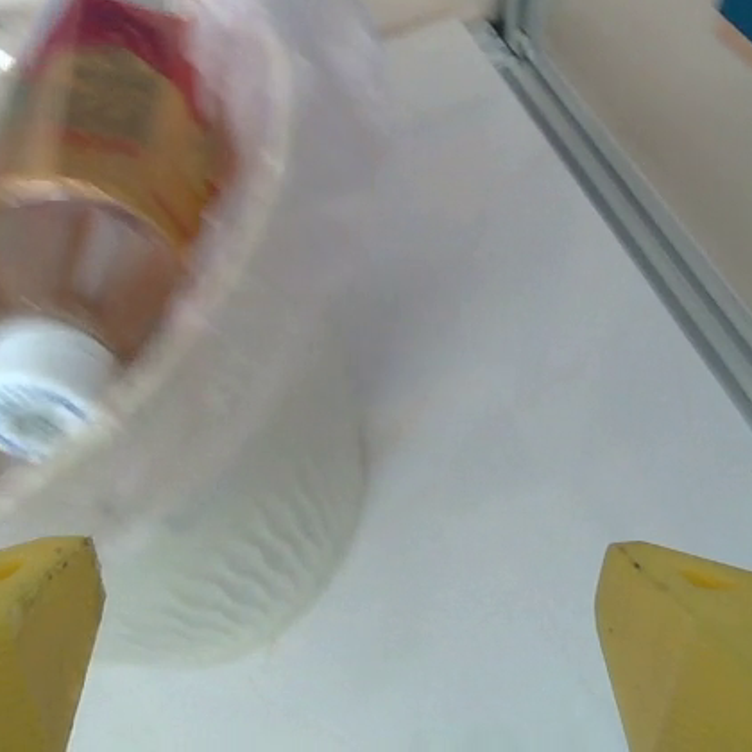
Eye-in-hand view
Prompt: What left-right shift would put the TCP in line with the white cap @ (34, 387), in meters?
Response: 0.067 m left.

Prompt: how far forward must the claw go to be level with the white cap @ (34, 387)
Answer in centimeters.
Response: 5.9 cm.

